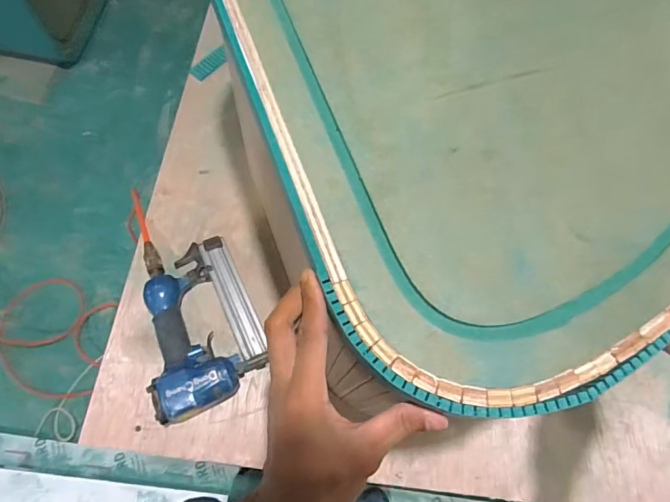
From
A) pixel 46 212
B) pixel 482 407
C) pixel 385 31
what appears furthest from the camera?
pixel 46 212

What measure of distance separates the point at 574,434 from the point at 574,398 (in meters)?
0.413

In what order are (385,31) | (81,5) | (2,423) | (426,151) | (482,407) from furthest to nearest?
(81,5), (2,423), (385,31), (426,151), (482,407)

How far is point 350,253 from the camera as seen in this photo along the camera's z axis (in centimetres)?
31.7

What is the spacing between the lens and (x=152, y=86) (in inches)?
66.06

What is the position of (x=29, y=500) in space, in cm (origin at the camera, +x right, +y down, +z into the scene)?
(-82.5, 67.4, 122.0)

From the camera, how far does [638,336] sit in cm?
30.9

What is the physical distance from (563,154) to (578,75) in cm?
8.0

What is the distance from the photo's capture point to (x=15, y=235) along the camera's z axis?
1.472 metres

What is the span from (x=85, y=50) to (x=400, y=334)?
6.449ft

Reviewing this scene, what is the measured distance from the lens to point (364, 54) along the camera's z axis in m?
0.385

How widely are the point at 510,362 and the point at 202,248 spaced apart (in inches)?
19.66

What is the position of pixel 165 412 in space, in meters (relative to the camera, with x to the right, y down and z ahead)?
(-0.210, 0.201, 0.561)

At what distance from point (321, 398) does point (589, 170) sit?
26.6 centimetres

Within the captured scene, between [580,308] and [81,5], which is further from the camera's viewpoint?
[81,5]

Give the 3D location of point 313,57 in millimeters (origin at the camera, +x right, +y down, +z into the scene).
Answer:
(-19, -163, 381)

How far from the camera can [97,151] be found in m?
1.605

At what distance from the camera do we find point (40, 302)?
56.04 inches

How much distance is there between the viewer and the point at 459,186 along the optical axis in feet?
1.123

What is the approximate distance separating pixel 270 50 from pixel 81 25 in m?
1.817

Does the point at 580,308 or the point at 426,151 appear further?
the point at 426,151

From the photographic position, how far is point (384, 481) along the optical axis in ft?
1.984

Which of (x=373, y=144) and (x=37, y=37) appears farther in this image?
(x=37, y=37)
